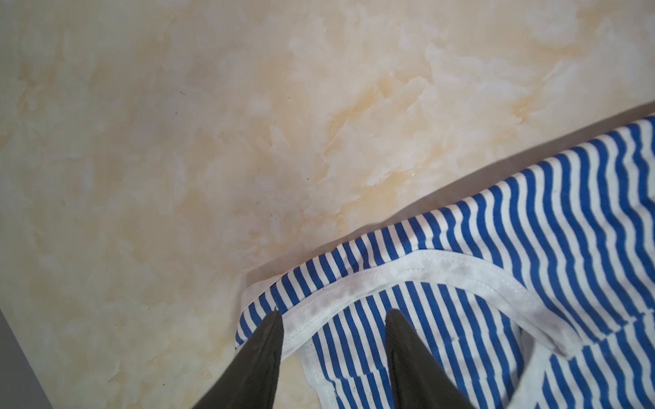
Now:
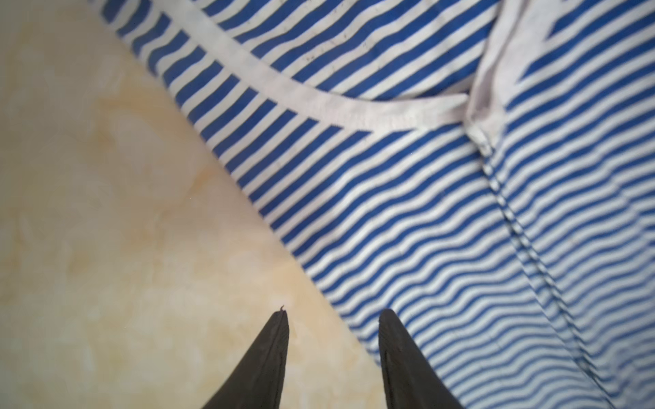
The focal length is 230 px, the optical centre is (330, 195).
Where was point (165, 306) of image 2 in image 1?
[155, 115]
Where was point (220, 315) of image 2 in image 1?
[199, 122]
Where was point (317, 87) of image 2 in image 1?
out of view
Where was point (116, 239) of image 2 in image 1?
[127, 51]
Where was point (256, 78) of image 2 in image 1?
out of view
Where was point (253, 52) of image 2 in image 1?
out of view
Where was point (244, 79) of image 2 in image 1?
out of view
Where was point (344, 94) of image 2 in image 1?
out of view
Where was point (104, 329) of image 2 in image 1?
[103, 142]
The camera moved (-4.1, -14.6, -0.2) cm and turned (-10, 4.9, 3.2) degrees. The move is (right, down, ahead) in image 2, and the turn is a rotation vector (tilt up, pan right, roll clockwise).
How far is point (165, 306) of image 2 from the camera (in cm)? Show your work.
Same point in image 1: (155, 115)
Lens distortion: small, but non-square pixels can throw off triangulation
Depth ~ 15.2 cm
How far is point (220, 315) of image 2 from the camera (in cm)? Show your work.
Same point in image 1: (199, 122)
Lens distortion: small, but non-square pixels can throw off triangulation
Depth ~ 15.1 cm
